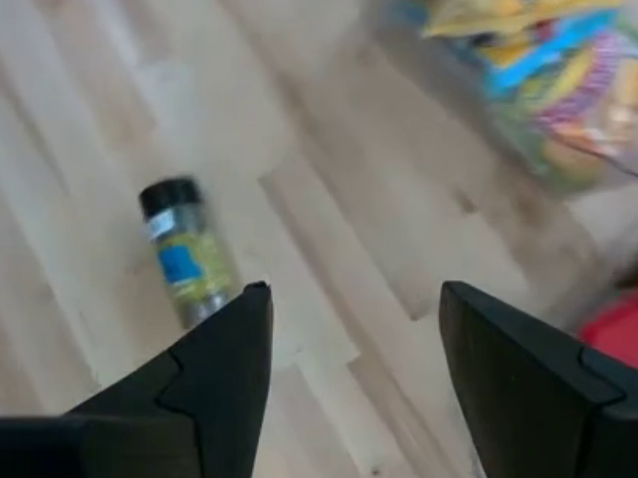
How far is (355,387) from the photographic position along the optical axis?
0.368 metres

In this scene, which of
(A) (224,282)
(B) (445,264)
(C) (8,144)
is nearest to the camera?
(A) (224,282)

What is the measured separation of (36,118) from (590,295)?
452 mm

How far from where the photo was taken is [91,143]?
1.330ft

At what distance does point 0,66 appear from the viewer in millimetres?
420

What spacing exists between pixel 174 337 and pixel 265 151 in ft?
0.517

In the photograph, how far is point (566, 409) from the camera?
68 mm

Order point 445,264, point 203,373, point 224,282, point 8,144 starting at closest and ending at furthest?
point 203,373 < point 224,282 < point 445,264 < point 8,144

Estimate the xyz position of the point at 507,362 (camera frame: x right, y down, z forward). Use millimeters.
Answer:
(31, 20, 84)

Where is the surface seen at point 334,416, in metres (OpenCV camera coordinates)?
(0.011, 0.126, 0.366)

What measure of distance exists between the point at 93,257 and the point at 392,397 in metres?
0.248

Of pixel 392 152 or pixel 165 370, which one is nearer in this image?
pixel 165 370

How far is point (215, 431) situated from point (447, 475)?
0.338 meters

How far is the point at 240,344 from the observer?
79 millimetres

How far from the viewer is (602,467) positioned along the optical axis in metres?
0.062

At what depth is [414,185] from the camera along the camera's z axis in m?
0.389

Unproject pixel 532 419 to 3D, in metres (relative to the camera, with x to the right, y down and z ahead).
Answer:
(0.032, 0.027, 0.077)

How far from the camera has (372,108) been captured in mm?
400

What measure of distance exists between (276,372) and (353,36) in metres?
0.271

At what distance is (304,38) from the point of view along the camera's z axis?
16.22 inches

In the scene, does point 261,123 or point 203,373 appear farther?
point 261,123

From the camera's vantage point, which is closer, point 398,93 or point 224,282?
point 224,282

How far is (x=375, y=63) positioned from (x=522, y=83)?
0.117 m
